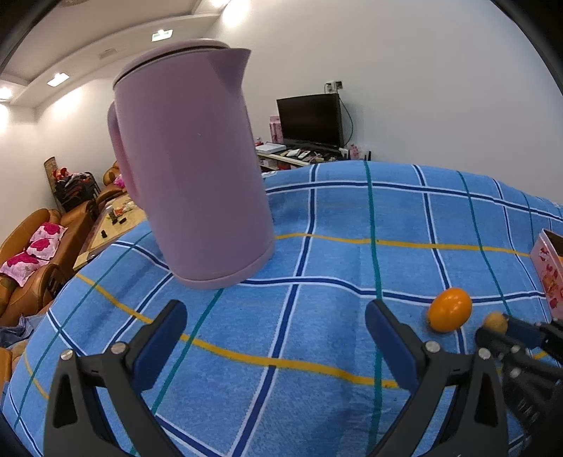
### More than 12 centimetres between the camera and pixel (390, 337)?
no

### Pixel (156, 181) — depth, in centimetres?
15.4 centimetres

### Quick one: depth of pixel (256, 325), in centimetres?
16.2 centimetres

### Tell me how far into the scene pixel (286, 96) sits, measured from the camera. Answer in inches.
73.7 inches

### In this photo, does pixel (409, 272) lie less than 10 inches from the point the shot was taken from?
yes

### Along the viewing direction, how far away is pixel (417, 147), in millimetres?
1081 millimetres

